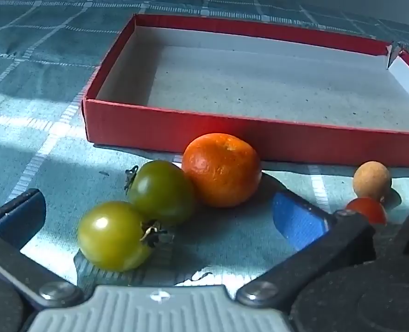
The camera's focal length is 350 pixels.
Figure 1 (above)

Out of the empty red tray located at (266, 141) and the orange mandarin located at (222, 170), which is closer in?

That's the orange mandarin.

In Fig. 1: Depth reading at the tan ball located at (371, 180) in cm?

It's roughly 19.3 centimetres from the lens.

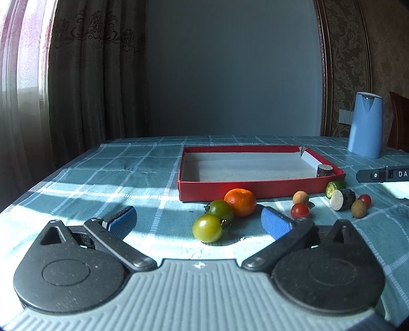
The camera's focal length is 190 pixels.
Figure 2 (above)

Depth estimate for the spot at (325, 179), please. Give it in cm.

It's roughly 27.4 centimetres from the lens.

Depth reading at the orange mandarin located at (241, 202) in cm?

The orange mandarin located at (241, 202) sits about 23.7 centimetres away.

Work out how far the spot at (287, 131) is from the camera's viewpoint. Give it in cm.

Roughly 117.2 centimetres from the viewpoint.

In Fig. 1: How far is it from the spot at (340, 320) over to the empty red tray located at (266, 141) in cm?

About 16.0 centimetres apart.

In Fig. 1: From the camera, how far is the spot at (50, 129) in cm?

The spot at (50, 129) sits about 22.3 centimetres away.

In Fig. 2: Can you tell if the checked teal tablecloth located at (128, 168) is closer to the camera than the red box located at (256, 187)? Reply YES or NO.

NO

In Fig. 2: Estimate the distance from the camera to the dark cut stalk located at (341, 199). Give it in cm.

Depth: 22.1 centimetres.

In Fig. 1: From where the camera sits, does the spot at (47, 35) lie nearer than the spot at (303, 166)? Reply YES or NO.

NO

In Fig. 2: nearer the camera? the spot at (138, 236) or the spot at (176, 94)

I'd say the spot at (138, 236).

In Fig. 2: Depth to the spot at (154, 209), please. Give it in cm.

It's roughly 26.4 centimetres from the lens.

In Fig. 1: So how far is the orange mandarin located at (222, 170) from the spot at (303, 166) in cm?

I'd say 7.5 centimetres.

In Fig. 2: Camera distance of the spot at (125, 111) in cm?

115.7 centimetres or so.

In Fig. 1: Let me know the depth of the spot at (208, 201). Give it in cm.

Its depth is about 18.1 centimetres.

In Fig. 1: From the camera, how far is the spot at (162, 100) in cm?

Roughly 26.5 centimetres from the viewpoint.

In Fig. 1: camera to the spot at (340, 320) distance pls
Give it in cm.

Maybe 5.7 centimetres.

